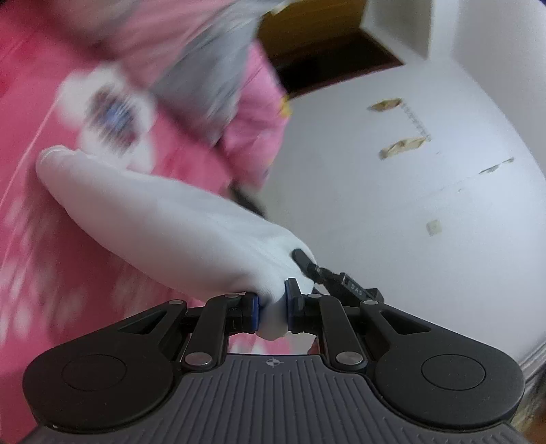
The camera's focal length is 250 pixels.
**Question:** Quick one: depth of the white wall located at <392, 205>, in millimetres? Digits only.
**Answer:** 1456

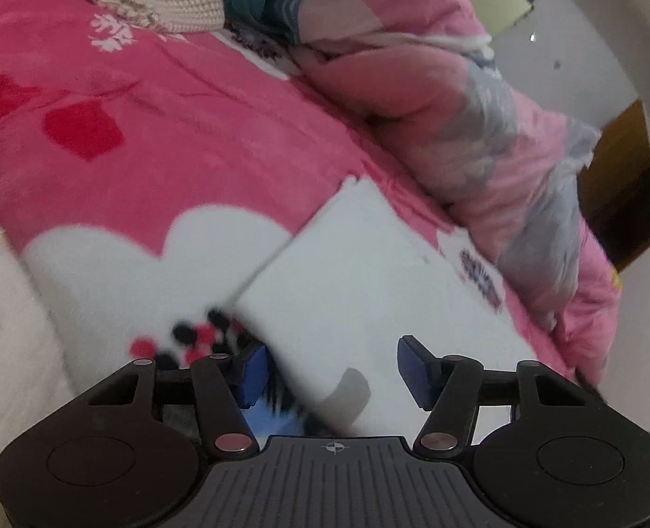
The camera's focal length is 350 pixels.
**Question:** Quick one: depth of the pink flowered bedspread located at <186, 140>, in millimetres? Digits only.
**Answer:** 191

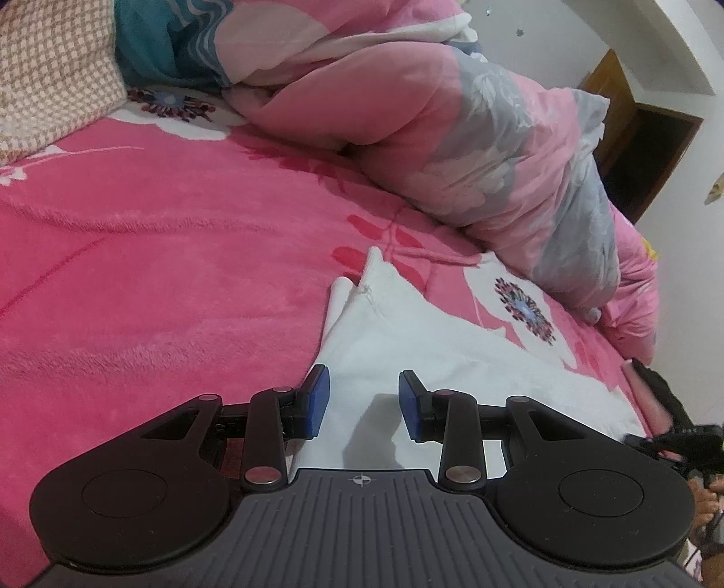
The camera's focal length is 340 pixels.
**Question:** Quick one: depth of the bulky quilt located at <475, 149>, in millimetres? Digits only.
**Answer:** 363

